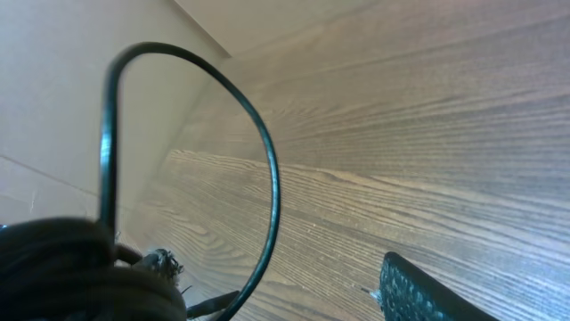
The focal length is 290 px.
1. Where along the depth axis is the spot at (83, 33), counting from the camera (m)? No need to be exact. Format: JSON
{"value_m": 0.80}
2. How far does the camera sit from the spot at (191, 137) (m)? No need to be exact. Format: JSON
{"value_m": 0.88}
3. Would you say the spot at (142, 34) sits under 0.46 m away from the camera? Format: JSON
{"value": false}
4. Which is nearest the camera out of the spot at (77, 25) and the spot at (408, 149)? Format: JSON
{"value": "spot at (408, 149)"}
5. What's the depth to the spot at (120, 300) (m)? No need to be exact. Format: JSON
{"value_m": 0.06}
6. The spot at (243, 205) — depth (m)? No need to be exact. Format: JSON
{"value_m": 0.53}
